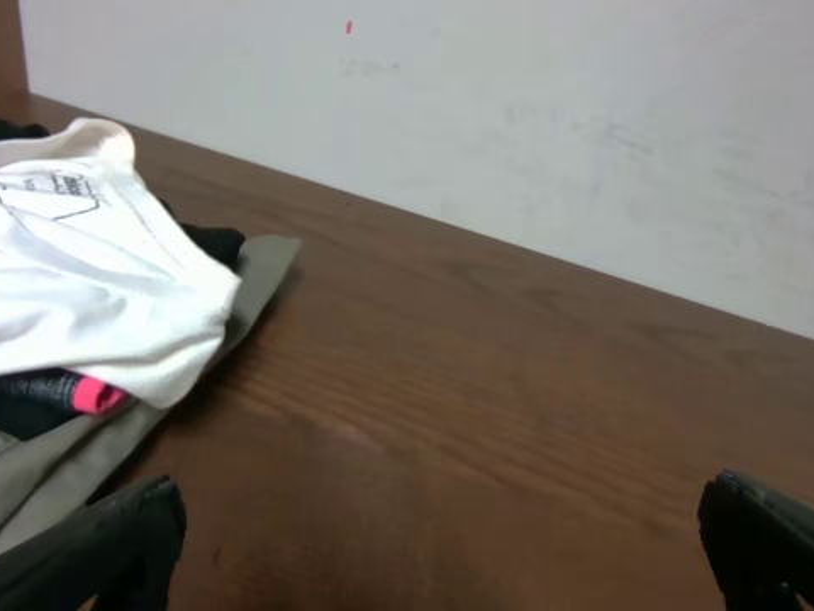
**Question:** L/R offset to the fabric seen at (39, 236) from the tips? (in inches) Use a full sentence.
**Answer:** The side-to-side move that centers the gripper on the fabric seen at (39, 236) is 7.4 inches left.

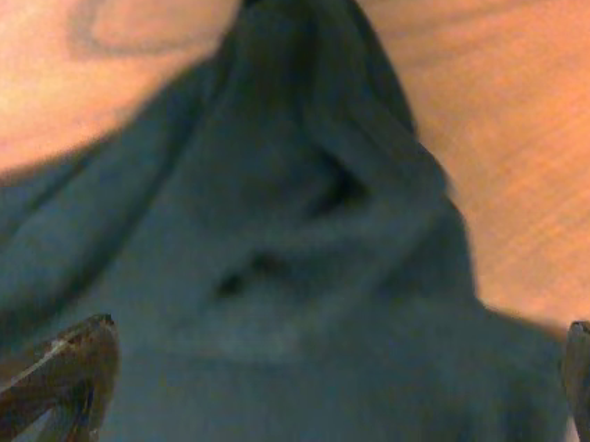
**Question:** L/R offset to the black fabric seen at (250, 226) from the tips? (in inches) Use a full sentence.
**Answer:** The side-to-side move that centers the gripper on the black fabric seen at (250, 226) is 1.5 inches left.

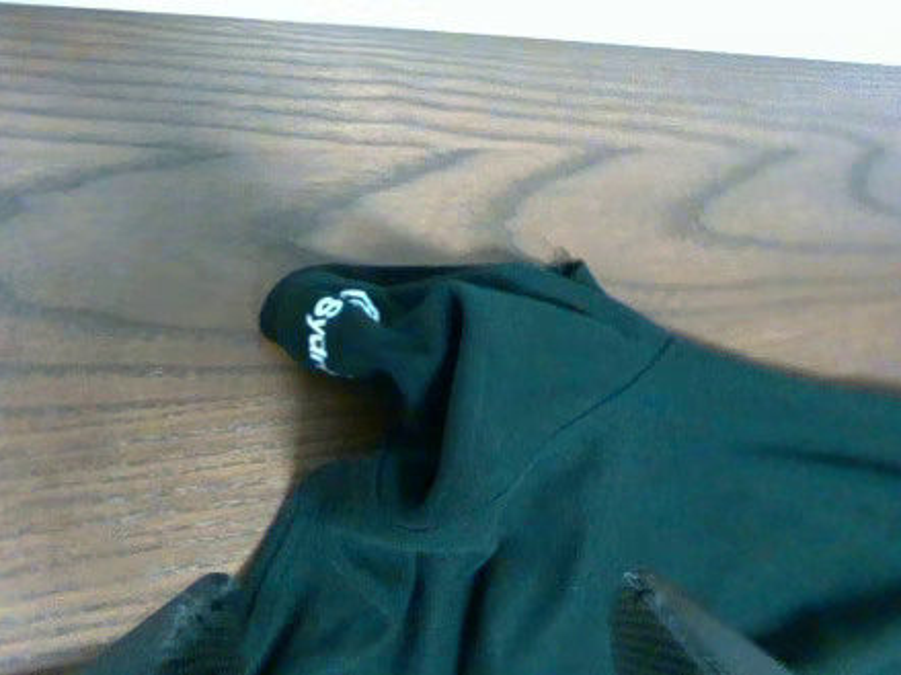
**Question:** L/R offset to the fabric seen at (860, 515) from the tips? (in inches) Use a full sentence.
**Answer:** The side-to-side move that centers the gripper on the fabric seen at (860, 515) is 8.1 inches right.

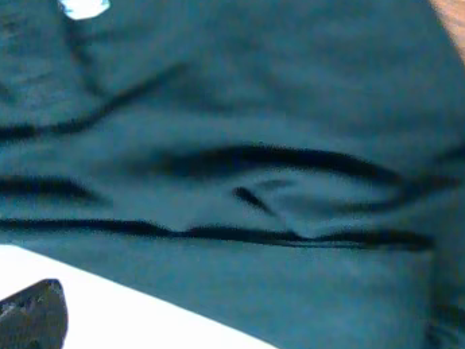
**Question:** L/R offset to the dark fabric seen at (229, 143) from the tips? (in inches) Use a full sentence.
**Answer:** The side-to-side move that centers the gripper on the dark fabric seen at (229, 143) is 1.4 inches left.

